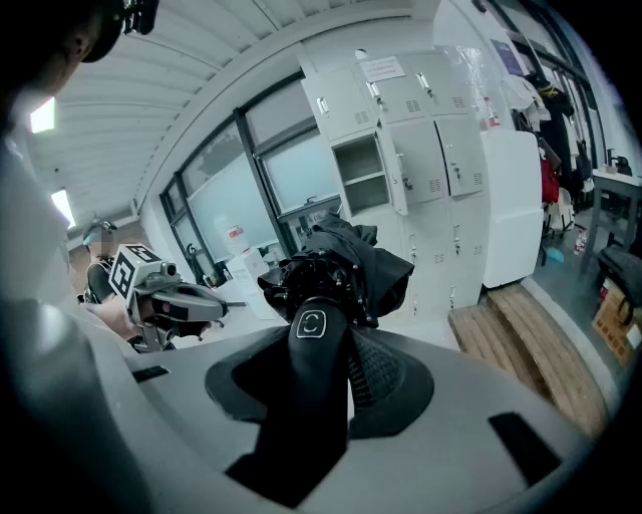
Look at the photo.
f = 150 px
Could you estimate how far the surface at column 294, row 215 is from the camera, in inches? Approximately 68 inches.
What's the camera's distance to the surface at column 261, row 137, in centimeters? Approximately 144 centimeters.
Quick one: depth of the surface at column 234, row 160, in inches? Roughly 65 inches from the viewpoint.
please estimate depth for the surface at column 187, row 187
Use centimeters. Roughly 207 centimeters from the viewpoint.
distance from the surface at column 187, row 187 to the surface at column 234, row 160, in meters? Looks like 1.34 meters.
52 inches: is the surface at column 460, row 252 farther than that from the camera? No.
